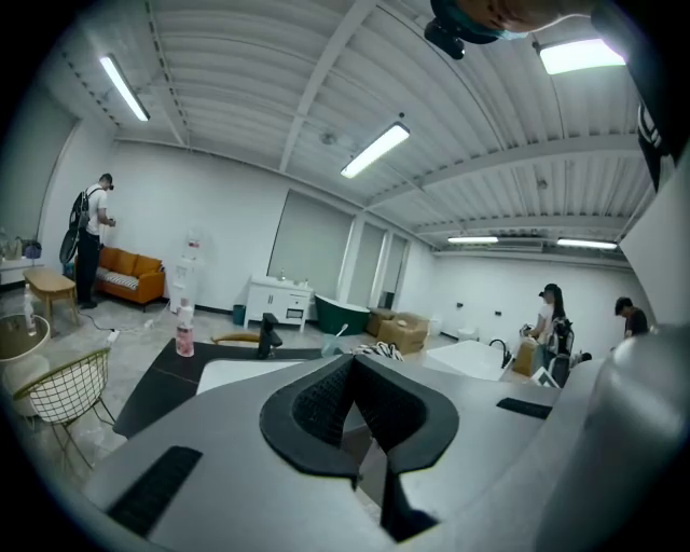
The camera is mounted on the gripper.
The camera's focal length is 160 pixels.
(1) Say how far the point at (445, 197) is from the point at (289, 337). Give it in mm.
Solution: roughly 3536mm
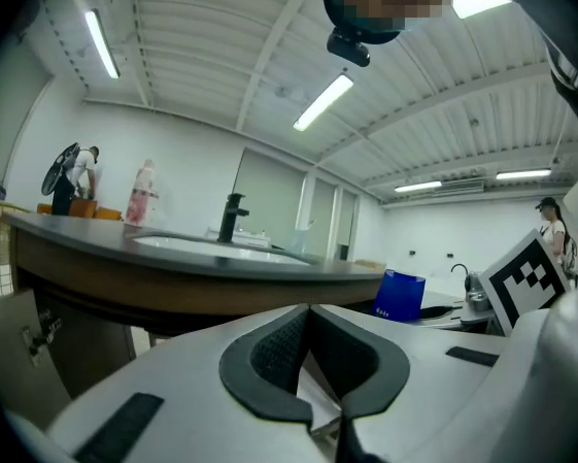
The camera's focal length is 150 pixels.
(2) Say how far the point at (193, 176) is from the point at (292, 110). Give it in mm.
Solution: roughly 2071mm
